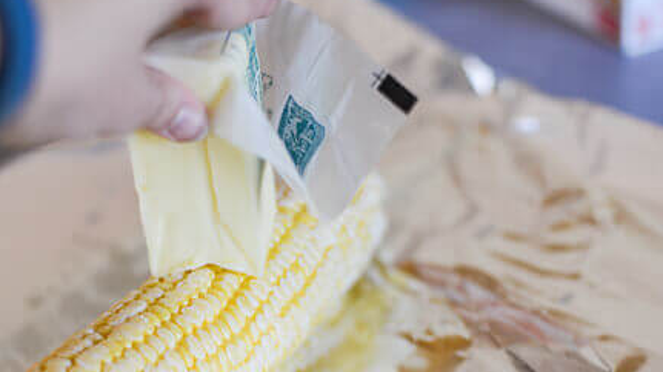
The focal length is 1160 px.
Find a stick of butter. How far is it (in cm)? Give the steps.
Location: (205, 171)
Endpoints: (205, 36), (205, 263)
Span in pixels = 263 - 36 = 227 px
True span: about 7.1 cm
Distance = focal length * true span / span in pixels = 1160 * 7.1 / 227 = 36.3 cm
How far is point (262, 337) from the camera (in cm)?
38.2
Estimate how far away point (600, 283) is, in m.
0.432
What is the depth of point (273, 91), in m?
0.380
